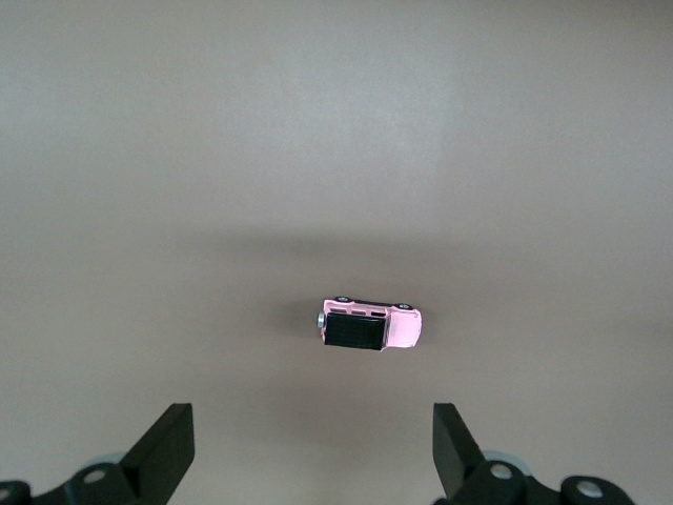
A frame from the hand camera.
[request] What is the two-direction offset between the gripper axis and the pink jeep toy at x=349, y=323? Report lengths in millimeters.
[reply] 21 mm to the right and 45 mm down
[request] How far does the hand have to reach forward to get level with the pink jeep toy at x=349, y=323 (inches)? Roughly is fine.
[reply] around 13 in
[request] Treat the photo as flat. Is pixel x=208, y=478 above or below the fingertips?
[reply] below
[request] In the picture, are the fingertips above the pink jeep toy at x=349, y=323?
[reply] no
